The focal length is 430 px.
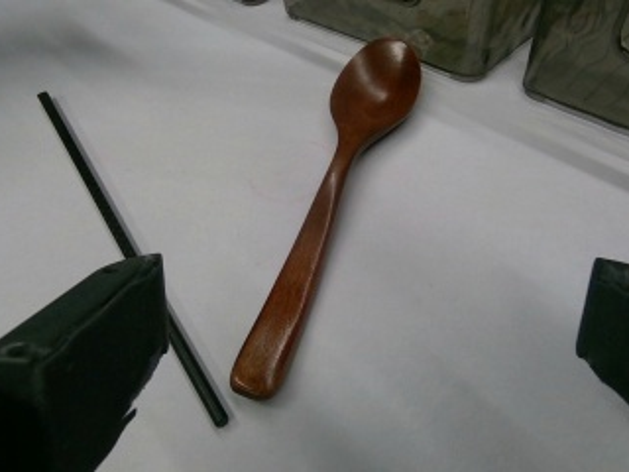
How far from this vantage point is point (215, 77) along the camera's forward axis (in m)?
0.25

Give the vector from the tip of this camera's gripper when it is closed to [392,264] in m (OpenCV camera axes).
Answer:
(0.016, 0.002, 0.041)

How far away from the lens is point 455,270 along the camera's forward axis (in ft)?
0.48

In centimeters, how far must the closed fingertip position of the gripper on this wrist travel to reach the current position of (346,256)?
4.7

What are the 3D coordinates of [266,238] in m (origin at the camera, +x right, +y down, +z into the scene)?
(-0.019, 0.001, 0.171)

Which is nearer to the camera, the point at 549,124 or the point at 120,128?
the point at 549,124

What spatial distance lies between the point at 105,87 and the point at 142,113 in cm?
4.8

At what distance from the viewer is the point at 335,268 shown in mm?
157

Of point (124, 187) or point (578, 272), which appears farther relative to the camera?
point (124, 187)

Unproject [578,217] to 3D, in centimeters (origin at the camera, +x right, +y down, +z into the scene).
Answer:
(9.6, -0.7, 15.1)

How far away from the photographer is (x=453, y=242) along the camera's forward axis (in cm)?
15.4

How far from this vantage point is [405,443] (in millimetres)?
118

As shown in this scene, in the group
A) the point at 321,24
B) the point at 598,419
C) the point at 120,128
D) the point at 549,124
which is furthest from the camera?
the point at 321,24

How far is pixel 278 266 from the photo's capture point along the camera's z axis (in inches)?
6.38

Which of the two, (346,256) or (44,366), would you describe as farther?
(346,256)

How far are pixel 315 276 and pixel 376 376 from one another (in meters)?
0.04

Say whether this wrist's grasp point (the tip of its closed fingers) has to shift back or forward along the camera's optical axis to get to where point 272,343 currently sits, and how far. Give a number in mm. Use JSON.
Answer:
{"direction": "forward", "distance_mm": 24}

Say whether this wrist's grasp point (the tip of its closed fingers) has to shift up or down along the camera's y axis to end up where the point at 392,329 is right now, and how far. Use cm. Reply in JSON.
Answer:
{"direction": "down", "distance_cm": 2.2}

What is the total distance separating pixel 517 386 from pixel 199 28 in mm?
290

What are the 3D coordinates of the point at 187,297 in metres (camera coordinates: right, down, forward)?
(-0.047, 0.023, 0.161)

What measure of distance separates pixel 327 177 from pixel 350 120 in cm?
3.3

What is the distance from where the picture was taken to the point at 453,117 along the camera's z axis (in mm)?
195

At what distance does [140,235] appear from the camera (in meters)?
0.18

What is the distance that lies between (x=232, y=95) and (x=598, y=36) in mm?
173

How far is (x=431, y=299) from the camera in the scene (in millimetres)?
143

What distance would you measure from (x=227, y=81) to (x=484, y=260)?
0.580 ft

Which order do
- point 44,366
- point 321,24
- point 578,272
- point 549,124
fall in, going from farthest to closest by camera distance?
point 321,24 → point 549,124 → point 578,272 → point 44,366
